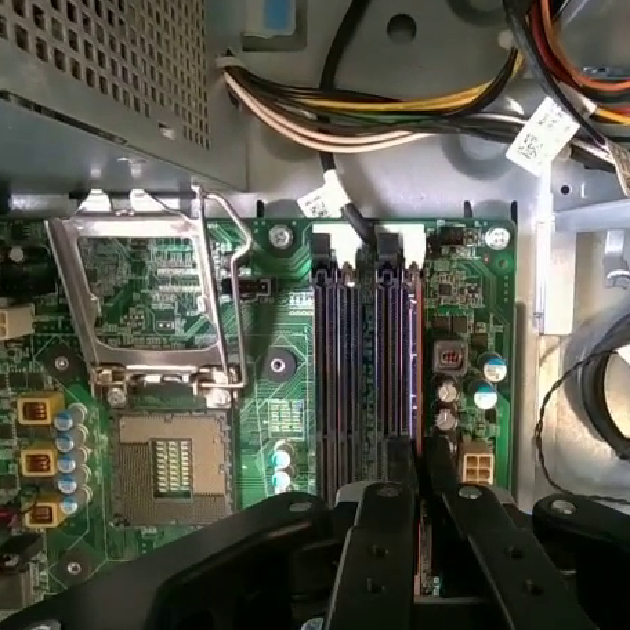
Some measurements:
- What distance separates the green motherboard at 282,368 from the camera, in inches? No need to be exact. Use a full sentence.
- The estimated depth of the green motherboard at 282,368 from the camera is 7 in.
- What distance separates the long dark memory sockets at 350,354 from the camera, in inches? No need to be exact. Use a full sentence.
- The estimated depth of the long dark memory sockets at 350,354 from the camera is 7 in.
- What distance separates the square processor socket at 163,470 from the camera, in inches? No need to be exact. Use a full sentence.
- The estimated depth of the square processor socket at 163,470 from the camera is 7 in.
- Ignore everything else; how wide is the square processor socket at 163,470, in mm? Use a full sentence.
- To grasp the square processor socket at 163,470, the gripper must open about 40 mm.
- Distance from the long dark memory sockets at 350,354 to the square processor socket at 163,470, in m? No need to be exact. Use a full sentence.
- A straight line from the square processor socket at 163,470 to the long dark memory sockets at 350,354 would be 0.08 m long.
